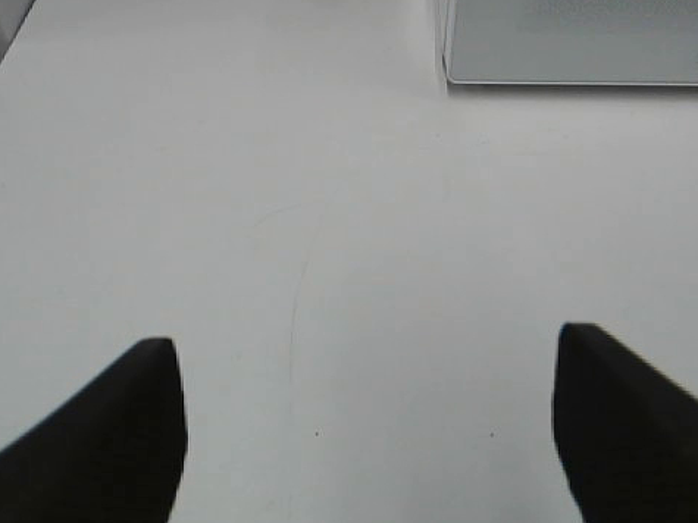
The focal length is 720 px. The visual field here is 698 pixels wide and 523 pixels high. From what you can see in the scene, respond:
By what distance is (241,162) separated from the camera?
1.637ft

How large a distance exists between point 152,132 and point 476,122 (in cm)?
23.3

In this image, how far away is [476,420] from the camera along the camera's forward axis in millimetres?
383

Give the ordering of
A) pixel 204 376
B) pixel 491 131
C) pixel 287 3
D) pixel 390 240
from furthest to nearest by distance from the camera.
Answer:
pixel 287 3
pixel 491 131
pixel 390 240
pixel 204 376

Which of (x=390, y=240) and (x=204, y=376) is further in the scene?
(x=390, y=240)

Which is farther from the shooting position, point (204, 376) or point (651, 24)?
point (651, 24)

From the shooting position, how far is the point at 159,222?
1.538 ft

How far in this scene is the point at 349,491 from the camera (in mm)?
364

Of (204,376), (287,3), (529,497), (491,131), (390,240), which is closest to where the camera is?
(529,497)

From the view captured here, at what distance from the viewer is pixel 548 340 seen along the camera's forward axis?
409 millimetres

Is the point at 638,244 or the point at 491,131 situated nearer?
the point at 638,244

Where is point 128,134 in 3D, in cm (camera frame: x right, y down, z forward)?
(-15.7, -9.1, 51.8)

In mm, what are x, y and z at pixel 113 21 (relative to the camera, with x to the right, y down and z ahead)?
(-195, -199, 600)

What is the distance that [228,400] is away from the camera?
1.293 feet

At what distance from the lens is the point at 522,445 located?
37.4cm

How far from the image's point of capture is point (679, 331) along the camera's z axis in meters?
0.409

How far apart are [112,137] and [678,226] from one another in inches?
15.18

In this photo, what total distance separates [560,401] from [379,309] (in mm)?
306

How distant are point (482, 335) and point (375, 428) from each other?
0.268 feet

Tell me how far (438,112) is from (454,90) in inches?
1.07

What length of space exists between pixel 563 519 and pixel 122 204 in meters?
0.322

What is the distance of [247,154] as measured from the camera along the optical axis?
0.503 metres

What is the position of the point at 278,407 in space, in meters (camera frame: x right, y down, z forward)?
(-0.037, 0.077, 0.391)
